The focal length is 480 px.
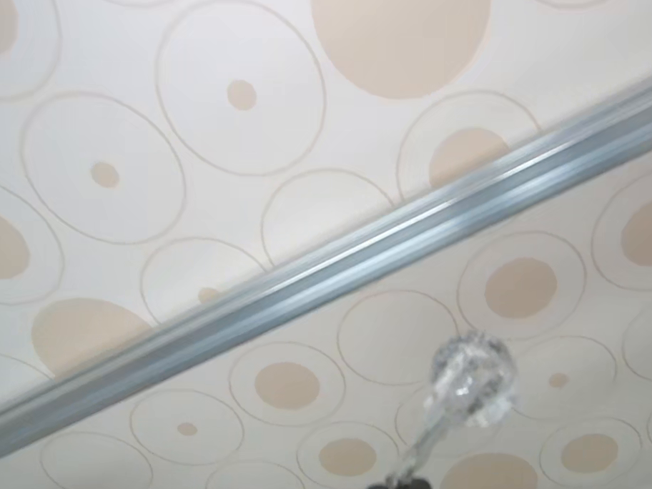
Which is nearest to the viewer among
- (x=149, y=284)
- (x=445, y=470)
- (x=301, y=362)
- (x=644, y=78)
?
(x=644, y=78)

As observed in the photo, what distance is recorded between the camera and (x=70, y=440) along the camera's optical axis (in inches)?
19.90

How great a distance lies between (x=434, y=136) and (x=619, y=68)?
12.4 cm

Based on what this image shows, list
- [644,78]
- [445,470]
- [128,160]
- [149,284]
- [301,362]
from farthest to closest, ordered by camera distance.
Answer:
[445,470] > [301,362] > [149,284] > [128,160] > [644,78]

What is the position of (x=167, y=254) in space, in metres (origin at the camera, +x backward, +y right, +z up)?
(-0.381, -0.114, -0.007)

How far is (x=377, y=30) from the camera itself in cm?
28.4

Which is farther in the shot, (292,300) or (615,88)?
(292,300)

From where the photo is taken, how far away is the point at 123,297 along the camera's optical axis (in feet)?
1.332

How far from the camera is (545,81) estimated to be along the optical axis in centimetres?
28.7

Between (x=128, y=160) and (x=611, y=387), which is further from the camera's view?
(x=611, y=387)

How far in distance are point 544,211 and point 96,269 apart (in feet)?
1.115

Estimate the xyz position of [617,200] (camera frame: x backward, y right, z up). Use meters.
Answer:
(-0.324, 0.215, 0.030)

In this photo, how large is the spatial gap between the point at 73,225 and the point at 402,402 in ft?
0.996

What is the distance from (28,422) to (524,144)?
17.59 inches

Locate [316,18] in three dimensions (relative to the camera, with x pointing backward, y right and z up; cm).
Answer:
(-28.5, -0.3, 12.4)

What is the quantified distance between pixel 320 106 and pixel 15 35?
0.179 meters

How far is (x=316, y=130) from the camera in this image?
0.320 meters

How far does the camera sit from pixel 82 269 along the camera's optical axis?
39.4 cm

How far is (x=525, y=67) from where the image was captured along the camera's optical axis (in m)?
0.285

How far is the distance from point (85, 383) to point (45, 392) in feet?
0.136

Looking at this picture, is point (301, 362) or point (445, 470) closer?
point (301, 362)

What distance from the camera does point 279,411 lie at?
0.469 meters

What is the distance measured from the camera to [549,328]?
1.277 feet
